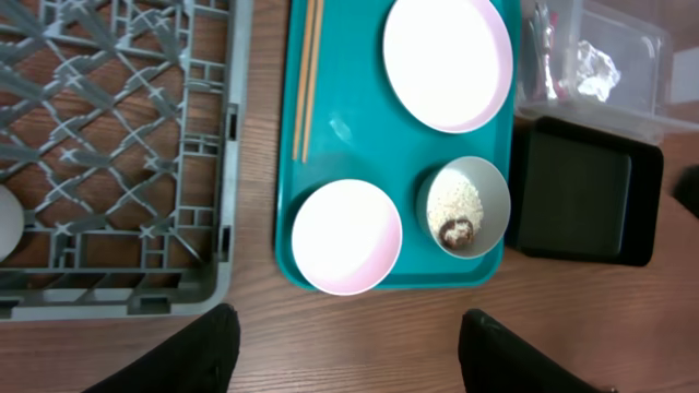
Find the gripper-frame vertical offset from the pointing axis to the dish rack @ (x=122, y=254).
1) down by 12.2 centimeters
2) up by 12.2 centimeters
1
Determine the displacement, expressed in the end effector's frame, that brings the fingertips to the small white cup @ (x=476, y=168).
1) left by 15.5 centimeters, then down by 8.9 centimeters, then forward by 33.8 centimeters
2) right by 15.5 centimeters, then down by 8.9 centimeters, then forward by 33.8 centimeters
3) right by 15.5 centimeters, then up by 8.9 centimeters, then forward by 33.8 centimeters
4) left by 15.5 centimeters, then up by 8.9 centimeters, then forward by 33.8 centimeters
2
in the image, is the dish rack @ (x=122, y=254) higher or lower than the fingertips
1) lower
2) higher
2
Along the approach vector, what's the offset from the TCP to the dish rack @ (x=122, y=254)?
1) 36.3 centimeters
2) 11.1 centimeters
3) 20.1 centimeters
3
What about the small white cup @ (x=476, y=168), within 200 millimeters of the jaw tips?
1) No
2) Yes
1
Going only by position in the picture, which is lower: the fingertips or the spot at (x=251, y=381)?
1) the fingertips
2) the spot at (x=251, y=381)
2
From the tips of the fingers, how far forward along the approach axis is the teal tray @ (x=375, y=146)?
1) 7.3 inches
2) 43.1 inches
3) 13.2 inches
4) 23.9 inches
3
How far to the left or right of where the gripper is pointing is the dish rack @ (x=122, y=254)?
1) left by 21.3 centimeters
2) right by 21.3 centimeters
1
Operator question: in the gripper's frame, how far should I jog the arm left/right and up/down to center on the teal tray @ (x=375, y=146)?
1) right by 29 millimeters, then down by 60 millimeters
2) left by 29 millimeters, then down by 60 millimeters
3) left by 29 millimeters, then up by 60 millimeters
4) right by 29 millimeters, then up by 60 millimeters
1
